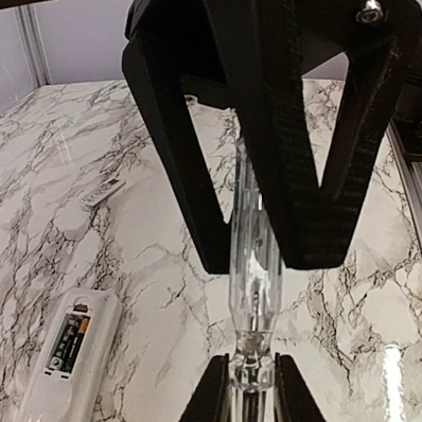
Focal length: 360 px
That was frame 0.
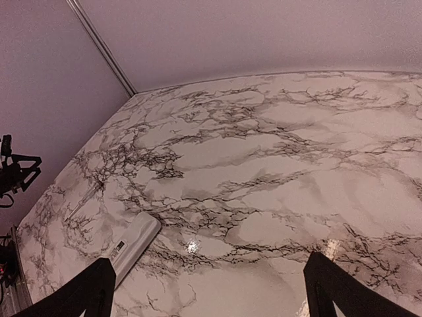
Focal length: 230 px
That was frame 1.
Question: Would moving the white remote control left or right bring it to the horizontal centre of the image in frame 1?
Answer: right

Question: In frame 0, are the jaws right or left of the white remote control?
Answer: right

